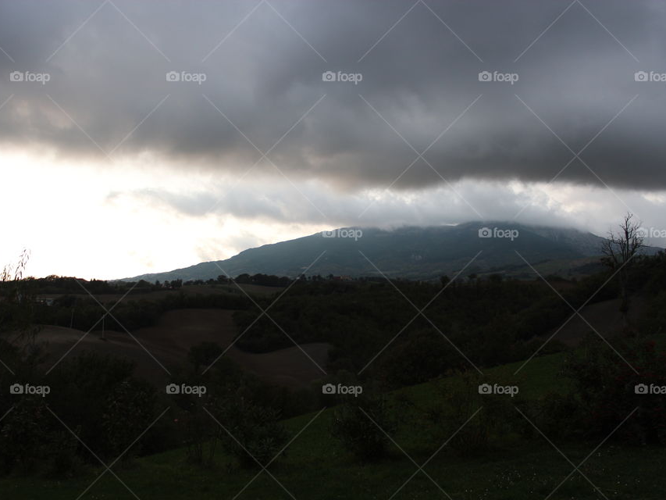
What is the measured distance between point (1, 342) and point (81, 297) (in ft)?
212

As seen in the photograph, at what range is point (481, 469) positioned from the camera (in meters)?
12.6

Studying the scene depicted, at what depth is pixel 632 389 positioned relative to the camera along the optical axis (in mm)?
13015

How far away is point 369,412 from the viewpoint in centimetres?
1487

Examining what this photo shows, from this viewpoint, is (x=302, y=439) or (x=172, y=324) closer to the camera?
(x=302, y=439)

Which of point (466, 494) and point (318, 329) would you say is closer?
point (466, 494)

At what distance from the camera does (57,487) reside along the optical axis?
13953 mm

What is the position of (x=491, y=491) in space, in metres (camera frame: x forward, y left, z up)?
(10.73, -3.26, -4.96)

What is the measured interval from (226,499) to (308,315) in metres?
66.7

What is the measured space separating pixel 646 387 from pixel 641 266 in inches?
2474

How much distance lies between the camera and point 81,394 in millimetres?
24954

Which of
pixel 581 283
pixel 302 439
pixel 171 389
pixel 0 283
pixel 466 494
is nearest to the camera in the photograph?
pixel 466 494

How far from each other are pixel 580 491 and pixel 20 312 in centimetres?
1876

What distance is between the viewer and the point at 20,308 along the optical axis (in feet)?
62.7

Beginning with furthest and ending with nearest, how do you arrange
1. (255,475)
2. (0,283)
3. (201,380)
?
(201,380)
(0,283)
(255,475)

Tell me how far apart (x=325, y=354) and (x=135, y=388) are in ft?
155

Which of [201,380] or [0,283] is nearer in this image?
[0,283]

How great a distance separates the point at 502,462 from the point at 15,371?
18251mm

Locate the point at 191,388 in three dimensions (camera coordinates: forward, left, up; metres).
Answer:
(20.22, 5.51, -5.41)

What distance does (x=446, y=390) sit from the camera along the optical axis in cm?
1471

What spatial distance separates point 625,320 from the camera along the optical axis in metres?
48.8

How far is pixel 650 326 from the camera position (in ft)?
139

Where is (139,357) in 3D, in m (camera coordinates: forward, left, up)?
(58.16, 21.75, -12.07)
